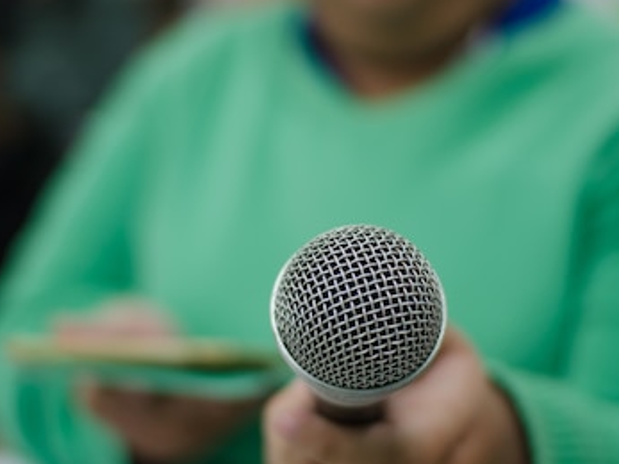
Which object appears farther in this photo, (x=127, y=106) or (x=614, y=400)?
(x=127, y=106)

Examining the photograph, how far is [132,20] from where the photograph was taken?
9.47ft

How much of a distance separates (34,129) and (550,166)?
2092 millimetres

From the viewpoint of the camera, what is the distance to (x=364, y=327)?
31cm

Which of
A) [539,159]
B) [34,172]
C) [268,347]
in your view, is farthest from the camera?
[34,172]

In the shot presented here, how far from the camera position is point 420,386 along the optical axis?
39 cm

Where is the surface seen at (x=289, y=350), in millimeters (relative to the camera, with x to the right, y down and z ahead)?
(-5, 32, 320)

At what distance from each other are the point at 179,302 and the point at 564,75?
0.88 ft

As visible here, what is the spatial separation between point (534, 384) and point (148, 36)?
2.72 metres

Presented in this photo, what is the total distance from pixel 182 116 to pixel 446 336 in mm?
476

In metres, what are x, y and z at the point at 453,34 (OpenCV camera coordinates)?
(0.08, -0.12, 0.71)

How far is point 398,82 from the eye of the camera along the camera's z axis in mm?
738

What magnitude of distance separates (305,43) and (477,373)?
1.45ft

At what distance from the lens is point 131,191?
864 mm

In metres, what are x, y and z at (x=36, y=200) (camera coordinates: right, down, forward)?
(-0.57, -0.06, 2.49)

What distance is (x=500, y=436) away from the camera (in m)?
0.46

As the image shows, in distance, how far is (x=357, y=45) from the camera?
72cm

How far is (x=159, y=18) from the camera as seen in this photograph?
4.13 m

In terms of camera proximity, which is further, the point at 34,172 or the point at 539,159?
the point at 34,172

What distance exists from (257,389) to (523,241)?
156mm

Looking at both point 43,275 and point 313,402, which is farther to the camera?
point 43,275

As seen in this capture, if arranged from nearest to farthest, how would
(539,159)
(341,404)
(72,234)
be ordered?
(341,404) < (539,159) < (72,234)

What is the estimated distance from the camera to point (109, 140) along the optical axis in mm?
904
